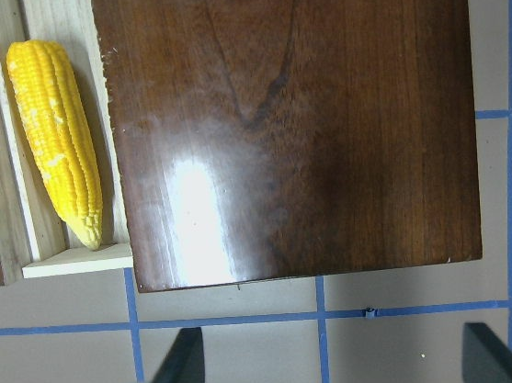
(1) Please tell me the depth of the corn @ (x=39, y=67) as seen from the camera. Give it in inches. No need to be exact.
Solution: 14 inches.
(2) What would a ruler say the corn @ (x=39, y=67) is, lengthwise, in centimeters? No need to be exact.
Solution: 19 centimeters.
